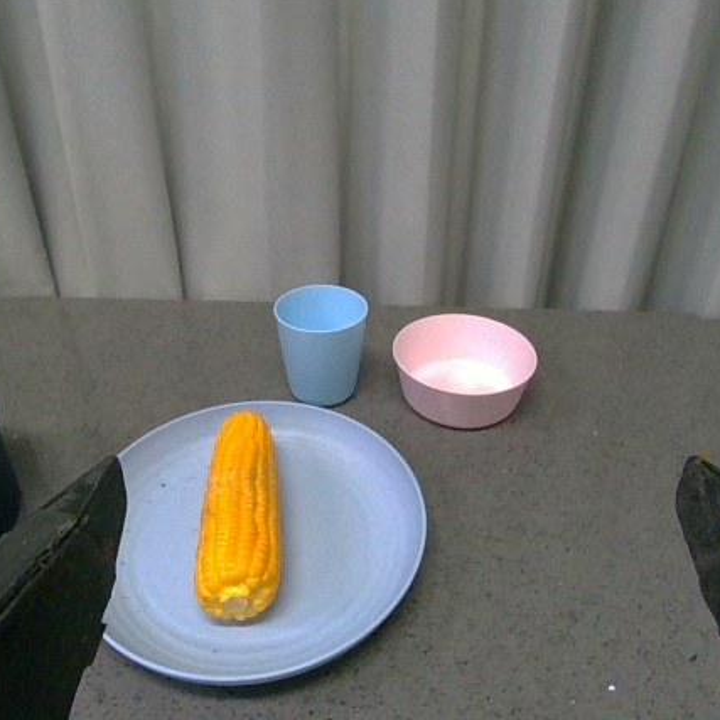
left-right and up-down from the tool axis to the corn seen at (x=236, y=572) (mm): left: 62, then down: 235
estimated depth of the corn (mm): 370
